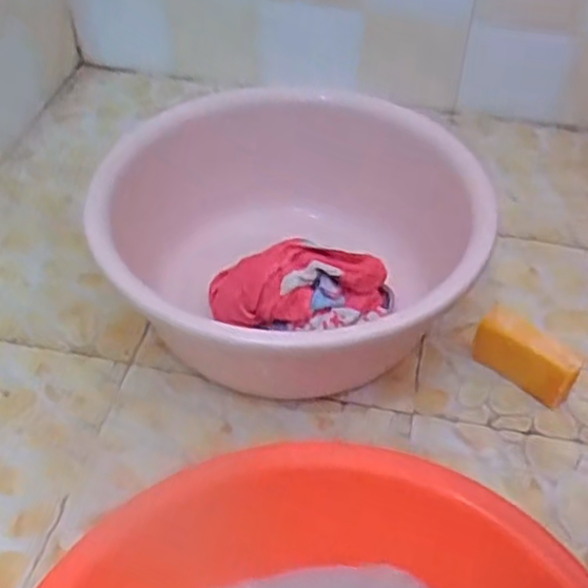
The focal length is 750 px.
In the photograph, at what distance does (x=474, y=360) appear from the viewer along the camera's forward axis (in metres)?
0.780

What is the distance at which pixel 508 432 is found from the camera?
2.387 ft

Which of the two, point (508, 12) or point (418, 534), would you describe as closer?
point (418, 534)

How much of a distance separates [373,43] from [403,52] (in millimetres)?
50

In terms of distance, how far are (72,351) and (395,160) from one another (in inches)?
16.49

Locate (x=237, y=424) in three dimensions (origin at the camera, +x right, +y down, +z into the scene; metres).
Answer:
(-0.055, 0.127, 0.727)

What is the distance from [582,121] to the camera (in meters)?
1.071

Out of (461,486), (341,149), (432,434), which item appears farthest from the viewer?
(341,149)

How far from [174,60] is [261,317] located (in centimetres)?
58.4

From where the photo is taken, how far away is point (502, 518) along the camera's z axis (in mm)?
517

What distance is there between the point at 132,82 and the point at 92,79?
60 millimetres

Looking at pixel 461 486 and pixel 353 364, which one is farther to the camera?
pixel 353 364

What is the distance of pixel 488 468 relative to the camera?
2.301ft

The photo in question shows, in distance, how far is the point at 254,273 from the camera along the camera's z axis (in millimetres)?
765

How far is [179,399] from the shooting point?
741 mm

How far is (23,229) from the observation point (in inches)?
35.97

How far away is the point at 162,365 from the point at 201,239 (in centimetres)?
16.9

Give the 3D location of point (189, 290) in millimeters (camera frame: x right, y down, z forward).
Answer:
(-122, -4, 873)

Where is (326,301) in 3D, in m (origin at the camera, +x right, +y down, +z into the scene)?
(0.033, 0.008, 0.754)

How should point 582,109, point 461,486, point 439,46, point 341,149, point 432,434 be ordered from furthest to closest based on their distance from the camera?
1. point 439,46
2. point 582,109
3. point 341,149
4. point 432,434
5. point 461,486

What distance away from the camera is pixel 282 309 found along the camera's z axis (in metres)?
0.754

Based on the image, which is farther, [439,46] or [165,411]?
[439,46]

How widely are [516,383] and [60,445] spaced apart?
45.9cm
